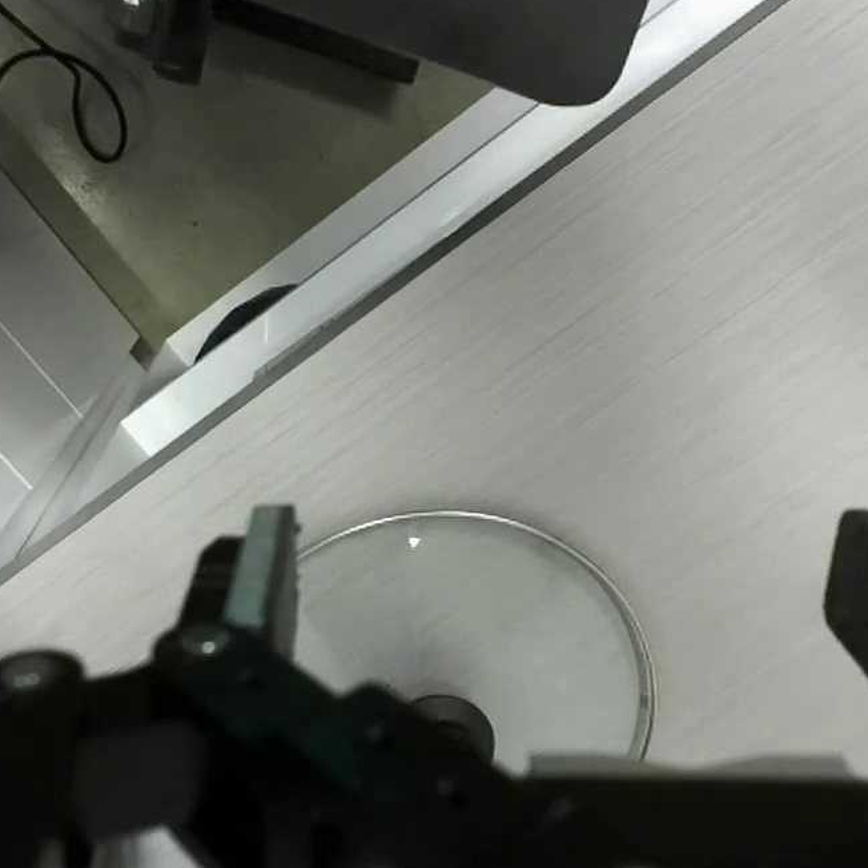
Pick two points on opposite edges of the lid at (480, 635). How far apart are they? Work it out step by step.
True size ≈ 10.6 cm
Edge pixels: (452, 696), (530, 528)
Apparent size = √((530 - 452)² + (696 - 528)²) = 185 px
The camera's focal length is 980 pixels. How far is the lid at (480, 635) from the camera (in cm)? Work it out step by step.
Depth = focal length · true size / apparent size = 980 · 10.6 / 185 = 56.2 cm
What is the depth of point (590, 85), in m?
0.404
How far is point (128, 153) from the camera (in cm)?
134.5
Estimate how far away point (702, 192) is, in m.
0.474
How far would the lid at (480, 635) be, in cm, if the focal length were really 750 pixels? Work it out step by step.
Depth = focal length · true size / apparent size = 750 · 10.6 / 185 = 43.0 cm
